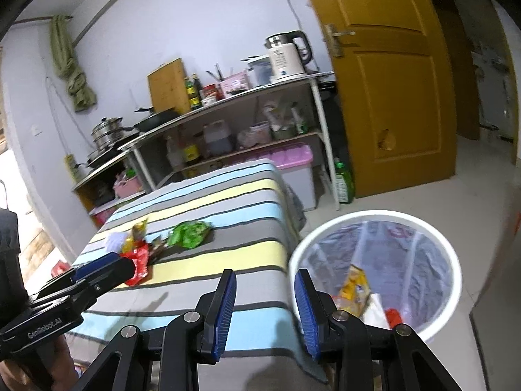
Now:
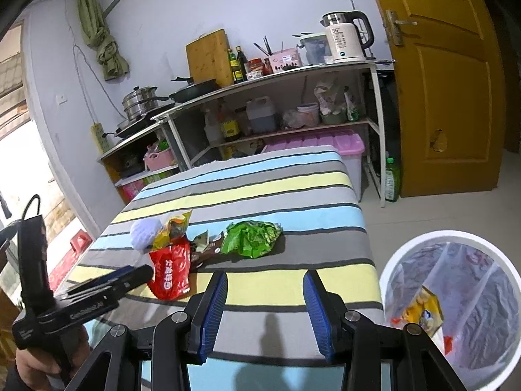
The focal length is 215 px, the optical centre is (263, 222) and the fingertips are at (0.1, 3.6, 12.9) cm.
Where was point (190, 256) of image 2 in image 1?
[148, 253]
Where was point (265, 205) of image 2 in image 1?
[205, 211]
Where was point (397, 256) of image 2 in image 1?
[310, 237]
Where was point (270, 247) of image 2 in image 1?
[202, 238]
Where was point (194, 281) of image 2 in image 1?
[151, 271]
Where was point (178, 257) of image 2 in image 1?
[140, 255]
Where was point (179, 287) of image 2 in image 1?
[140, 276]
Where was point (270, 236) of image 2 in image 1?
[201, 230]
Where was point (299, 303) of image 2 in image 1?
[217, 272]
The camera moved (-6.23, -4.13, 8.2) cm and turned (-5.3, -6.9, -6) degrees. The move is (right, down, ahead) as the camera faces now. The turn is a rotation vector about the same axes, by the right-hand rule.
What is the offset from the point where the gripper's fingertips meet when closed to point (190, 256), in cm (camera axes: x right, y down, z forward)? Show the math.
In image 1: (148, 253)
Lens distortion: large, but it has little effect on this depth
Corrected for the turn = (148, 253) rotated by (5.3, 6.9, 6) degrees = (179, 222)
Shift in y = 222 - 256 = -34 px
Pixels from centre = 222 - 222 = 0 px
Depth = (focal length × move down - pixels from centre × move ahead) / shift = (215 × (-4.13) - 0 × 8.2) / (-34) = (-887.95 - 0) / (-34) = -887.95 / (-34) = 26.1 cm
Right of the camera ≈ -9.4 cm
Down from the camera ≈ 4.3 cm
Offset = (right, down, depth) - fingertips = (-9.4, 4.3, 26.1) - (0.1, 3.6, 12.9) = (-9.5, 0.7, 13.2) cm
Would closing now pinch that exact spot? no
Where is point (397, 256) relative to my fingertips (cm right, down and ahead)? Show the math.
In image 1: (310, 237)
Lens distortion: too large to triangulate
Depth by eye ≈ 23.7 cm
Right of the camera ≈ 17.4 cm
Down from the camera ≈ 4.4 cm
Offset = (right, down, depth) - fingertips = (17.4, 4.4, 23.7) - (0.1, 3.6, 12.9) = (17.3, 0.8, 10.8) cm
Would closing now pinch that exact spot? no
